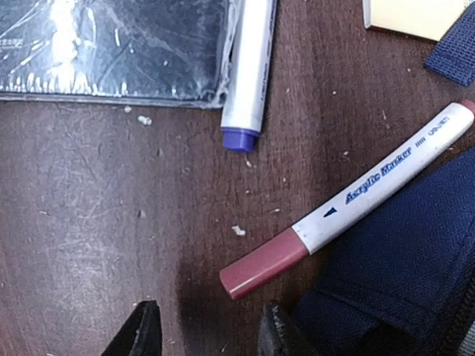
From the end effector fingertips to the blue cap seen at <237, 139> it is 56 millimetres.
